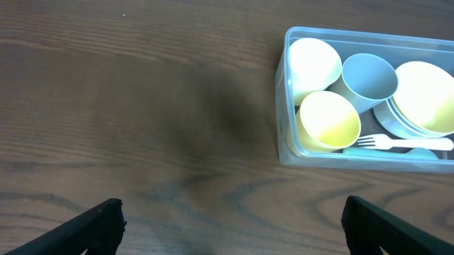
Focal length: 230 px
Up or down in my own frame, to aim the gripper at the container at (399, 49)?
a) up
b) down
a
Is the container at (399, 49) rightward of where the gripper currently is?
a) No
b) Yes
b
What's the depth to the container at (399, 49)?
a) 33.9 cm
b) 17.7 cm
a
